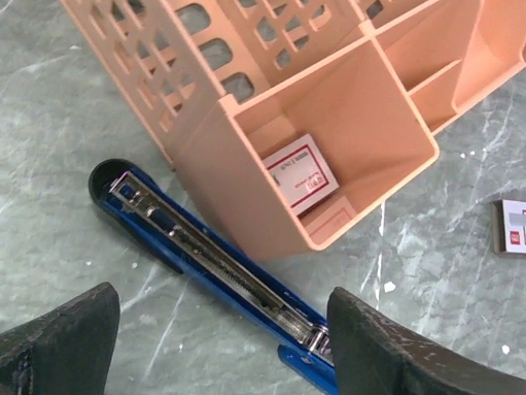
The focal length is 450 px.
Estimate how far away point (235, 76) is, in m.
0.267
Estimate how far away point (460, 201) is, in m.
0.323
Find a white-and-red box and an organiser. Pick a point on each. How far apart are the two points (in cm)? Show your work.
White-and-red box: at (296, 166), depth ≈ 25.6 cm
Organiser: at (245, 68), depth ≈ 26.6 cm
Gap in the image plane ≈ 6.7 cm
Depth gap = 26.6 - 25.6 = 1.0 cm
Distance = √(gap in the image plane² + depth gap²) = √(6.7² + 1.0²) = 6.8 cm
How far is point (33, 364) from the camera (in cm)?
8.8
